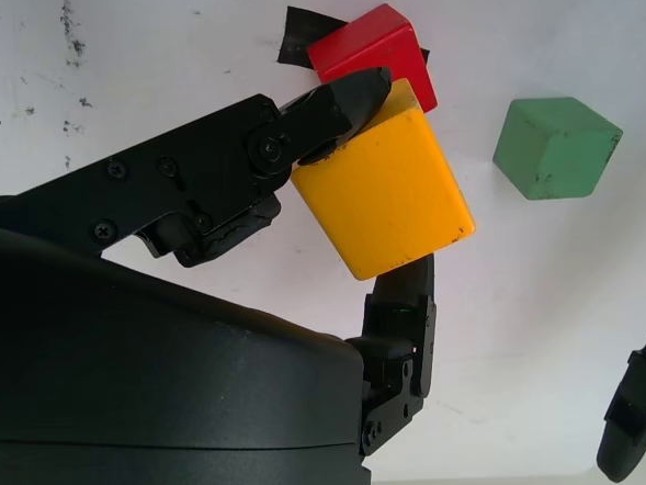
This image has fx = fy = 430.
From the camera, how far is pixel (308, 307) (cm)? about 37.3 cm
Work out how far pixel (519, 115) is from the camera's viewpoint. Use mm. about 273 mm
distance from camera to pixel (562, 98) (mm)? about 284 mm
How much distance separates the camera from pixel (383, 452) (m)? about 0.572 m
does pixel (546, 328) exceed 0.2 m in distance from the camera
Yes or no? yes
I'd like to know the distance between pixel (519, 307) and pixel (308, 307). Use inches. about 8.4 in
